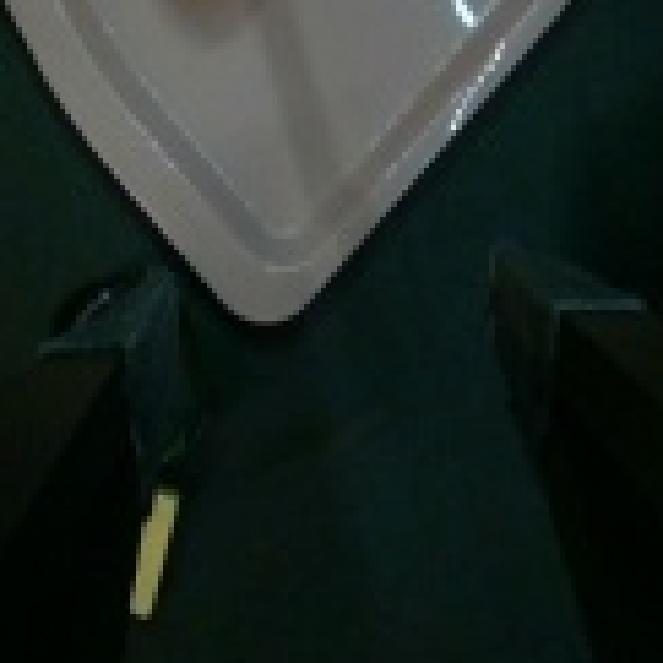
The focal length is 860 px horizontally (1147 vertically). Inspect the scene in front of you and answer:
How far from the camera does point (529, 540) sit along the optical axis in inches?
8.86

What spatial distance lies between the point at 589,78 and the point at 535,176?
0.97 inches

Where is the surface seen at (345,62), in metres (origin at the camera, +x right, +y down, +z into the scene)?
(0.003, -0.052, 0.217)

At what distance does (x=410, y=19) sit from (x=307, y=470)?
0.091m

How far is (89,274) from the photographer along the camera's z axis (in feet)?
0.708

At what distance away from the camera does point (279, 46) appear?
21.6cm

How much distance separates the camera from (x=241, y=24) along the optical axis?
21.6cm

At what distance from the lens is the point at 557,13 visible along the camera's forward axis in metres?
0.217

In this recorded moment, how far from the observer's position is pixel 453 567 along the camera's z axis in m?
0.224

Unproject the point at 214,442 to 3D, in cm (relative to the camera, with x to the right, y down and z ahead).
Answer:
(-3.0, 2.1, 22.0)

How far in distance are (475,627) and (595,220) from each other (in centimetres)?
8.4

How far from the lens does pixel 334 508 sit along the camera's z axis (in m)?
0.222

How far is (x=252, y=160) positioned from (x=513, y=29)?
0.071 metres

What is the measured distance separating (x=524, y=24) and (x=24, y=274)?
0.448 feet

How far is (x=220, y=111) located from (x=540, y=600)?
4.88 inches

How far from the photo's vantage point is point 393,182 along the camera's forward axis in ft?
0.706

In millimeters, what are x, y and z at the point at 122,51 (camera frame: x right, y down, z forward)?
(-54, -54, 215)

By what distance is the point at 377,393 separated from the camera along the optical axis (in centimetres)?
22.2
